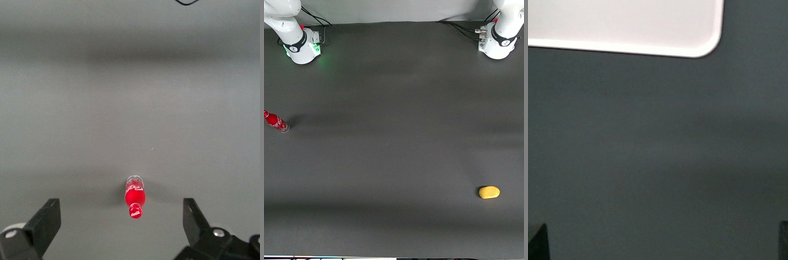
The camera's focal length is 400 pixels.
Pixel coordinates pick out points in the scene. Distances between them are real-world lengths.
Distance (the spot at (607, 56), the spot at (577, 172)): 0.167 meters
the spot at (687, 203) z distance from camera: 0.569 meters
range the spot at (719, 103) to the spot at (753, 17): 0.122 meters
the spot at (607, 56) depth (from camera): 0.522 meters
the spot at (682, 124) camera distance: 0.540 meters
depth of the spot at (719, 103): 0.529 meters
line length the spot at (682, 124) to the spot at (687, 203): 0.115 meters
